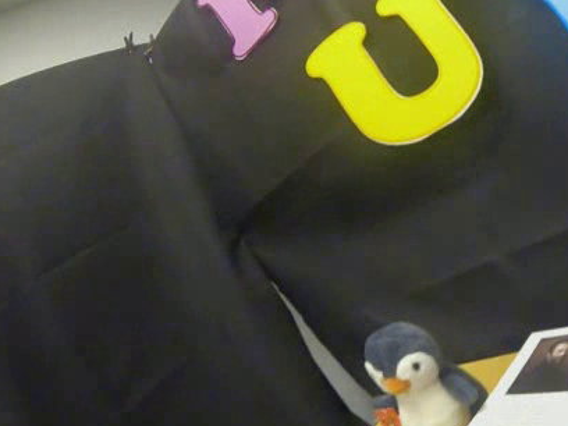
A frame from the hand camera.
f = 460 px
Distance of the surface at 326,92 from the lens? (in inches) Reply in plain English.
Along the camera's viewing axis, the surface at 326,92 is 37.2 in out.
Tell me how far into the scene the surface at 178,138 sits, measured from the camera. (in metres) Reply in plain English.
Measured from the camera, the surface at 178,138 is 1.371 m away.
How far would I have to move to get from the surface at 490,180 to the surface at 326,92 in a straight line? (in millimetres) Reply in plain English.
The vector from the surface at 490,180 to the surface at 326,92 has a length of 412 mm.
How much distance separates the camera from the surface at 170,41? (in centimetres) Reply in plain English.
The surface at 170,41 appears at a camera distance of 134.6 cm.
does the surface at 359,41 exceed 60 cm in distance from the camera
Yep.
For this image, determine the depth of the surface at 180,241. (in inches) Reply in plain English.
Looking through the camera, the surface at 180,241 is about 49.2 in away.
